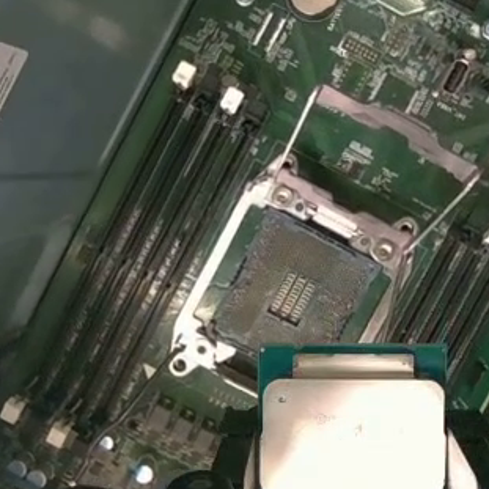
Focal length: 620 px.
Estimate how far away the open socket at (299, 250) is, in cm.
25.6
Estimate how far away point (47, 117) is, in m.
0.182
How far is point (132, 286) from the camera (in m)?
0.254
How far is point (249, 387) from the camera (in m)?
0.253
